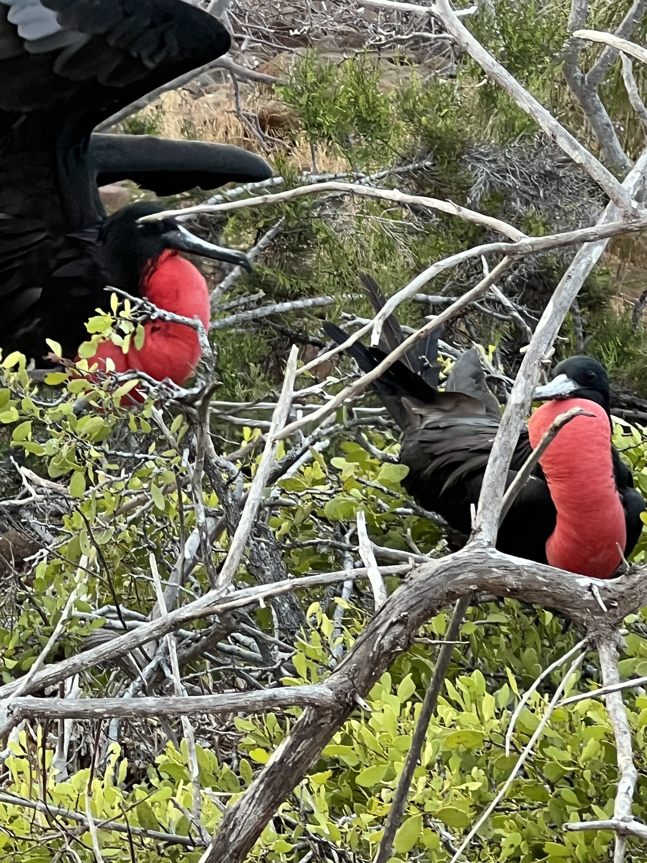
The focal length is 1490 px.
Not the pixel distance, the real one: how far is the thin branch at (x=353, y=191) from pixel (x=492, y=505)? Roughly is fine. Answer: 0.4 m
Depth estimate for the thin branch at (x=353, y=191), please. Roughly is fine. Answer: Close to 1.8 m.
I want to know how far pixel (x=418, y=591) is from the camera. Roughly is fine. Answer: Its depth is about 1.7 m.
